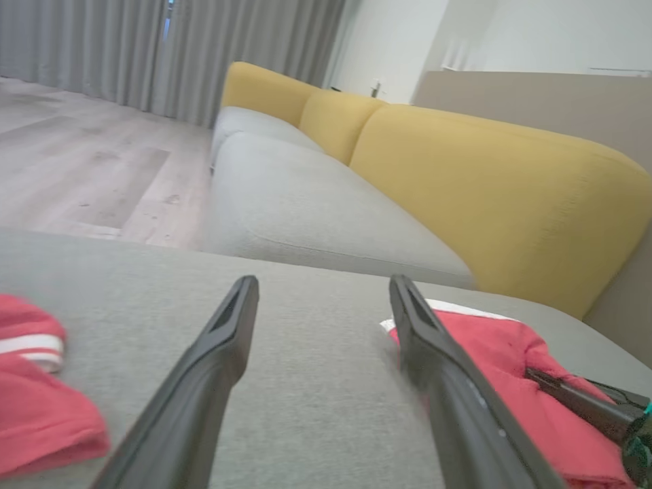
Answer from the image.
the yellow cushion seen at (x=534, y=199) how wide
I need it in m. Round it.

0.40 m

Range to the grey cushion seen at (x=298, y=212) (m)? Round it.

0.65 m

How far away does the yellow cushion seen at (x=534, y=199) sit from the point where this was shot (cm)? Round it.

70 cm

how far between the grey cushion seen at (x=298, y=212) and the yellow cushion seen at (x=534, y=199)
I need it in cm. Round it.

50 cm

